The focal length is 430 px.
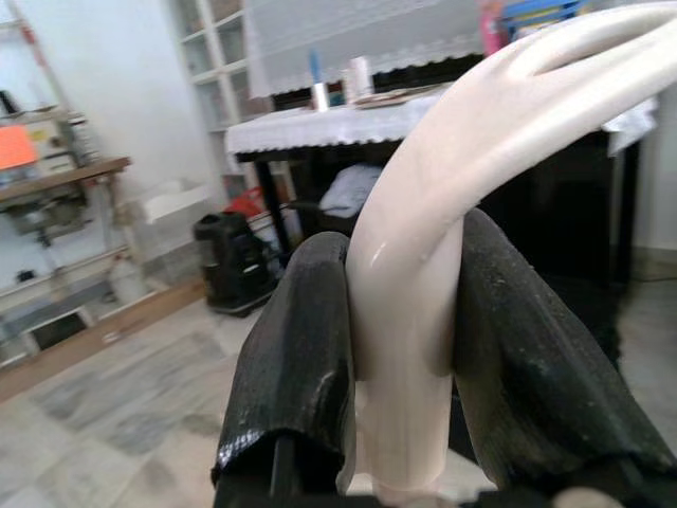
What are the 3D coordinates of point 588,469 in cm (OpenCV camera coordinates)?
(4.6, 4.1, 7.9)

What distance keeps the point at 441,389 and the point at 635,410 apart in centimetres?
3.9

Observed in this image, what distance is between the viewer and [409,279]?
0.216ft

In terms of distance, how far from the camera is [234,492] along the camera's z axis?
78 mm

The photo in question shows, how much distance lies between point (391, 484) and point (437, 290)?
5.5 cm

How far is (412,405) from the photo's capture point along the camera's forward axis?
85mm

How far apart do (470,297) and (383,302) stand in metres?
0.01

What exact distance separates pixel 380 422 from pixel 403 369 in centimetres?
1.7

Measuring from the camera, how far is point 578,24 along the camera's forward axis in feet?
0.23

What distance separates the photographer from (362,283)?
71mm

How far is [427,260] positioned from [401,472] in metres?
0.06

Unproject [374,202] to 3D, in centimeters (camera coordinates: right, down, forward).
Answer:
(0.6, -0.8, 6.9)

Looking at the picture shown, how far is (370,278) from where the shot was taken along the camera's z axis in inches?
2.69

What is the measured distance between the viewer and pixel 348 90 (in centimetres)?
137.7

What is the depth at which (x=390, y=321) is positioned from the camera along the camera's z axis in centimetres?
7.0

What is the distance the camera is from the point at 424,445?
0.10 metres

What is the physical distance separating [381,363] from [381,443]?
0.080 feet

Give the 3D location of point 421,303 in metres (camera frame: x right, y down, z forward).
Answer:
(0.013, 0.009, 0.068)
